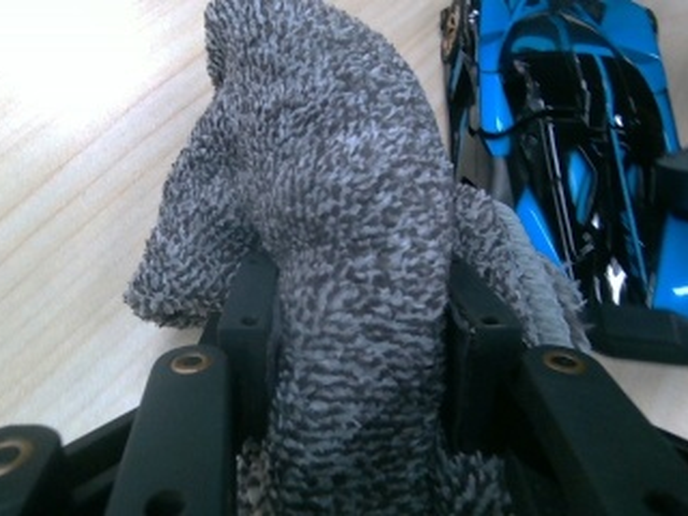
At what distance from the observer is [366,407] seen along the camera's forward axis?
0.064 metres

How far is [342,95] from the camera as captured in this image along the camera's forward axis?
0.079m

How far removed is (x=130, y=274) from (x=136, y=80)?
7.5cm

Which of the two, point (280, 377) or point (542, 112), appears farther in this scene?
point (542, 112)

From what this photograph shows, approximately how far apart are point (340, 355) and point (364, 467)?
0.016 metres

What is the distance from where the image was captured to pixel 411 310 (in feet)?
0.218

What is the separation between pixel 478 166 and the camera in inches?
5.53

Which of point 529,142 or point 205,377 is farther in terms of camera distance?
point 529,142

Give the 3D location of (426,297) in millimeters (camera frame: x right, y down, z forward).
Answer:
(12, 6, 68)

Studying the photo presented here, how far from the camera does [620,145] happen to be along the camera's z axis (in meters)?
0.131

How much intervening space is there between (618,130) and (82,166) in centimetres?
15.9

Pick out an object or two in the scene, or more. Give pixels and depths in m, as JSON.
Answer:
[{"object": "nubby grey terry cloth", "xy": [334, 248], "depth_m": 0.070}]

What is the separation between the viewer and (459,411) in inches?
2.72

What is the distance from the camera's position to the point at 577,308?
10.6 centimetres

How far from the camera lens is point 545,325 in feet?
0.283

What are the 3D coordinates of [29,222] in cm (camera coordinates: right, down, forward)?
(-9.7, -1.1, 13.5)

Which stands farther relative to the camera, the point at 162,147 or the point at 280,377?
the point at 162,147

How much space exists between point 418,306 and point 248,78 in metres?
0.054
